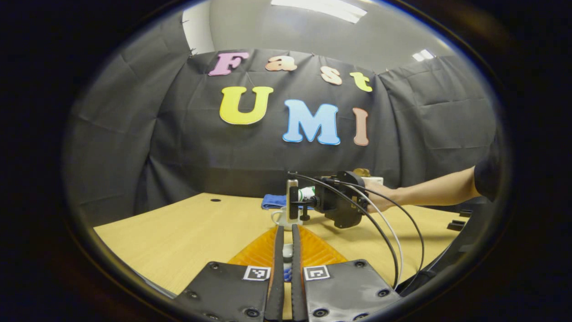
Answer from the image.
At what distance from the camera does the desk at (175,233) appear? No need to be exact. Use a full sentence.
The distance from the camera to the desk at (175,233) is 256 mm.
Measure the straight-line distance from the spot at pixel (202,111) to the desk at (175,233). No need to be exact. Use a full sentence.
A straight line from the spot at pixel (202,111) to the desk at (175,233) would be 834 mm long.
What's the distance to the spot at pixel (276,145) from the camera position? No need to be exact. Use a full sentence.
The distance between the lens and the spot at pixel (276,145) is 834 mm.
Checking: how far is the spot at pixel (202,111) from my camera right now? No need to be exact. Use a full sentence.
The spot at pixel (202,111) has a depth from the camera of 790 mm.
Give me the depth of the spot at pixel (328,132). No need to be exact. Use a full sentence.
From where the picture was taken, the spot at pixel (328,132) is about 880 mm away.
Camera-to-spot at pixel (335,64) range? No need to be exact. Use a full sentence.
In camera coordinates, the spot at pixel (335,64) has a depth of 989 mm.
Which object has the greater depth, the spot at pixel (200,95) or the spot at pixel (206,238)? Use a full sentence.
Between the spot at pixel (206,238) and the spot at pixel (200,95), the one that lies farther from the camera is the spot at pixel (200,95).
